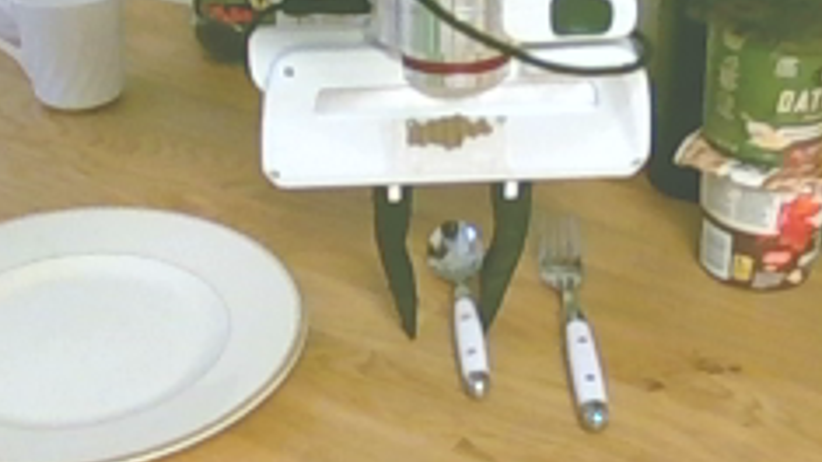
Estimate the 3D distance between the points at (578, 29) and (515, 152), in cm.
7.4
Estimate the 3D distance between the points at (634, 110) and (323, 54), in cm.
15.5
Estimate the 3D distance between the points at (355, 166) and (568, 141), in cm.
10.8
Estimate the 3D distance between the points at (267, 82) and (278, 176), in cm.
5.0
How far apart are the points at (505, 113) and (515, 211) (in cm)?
5.8
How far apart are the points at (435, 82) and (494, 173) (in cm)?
6.3
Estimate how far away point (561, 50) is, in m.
0.654
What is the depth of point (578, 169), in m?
0.700
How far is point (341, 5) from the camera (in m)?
0.665
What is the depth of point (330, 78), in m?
0.673
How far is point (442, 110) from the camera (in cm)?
68.2
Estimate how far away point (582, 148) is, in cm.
69.3
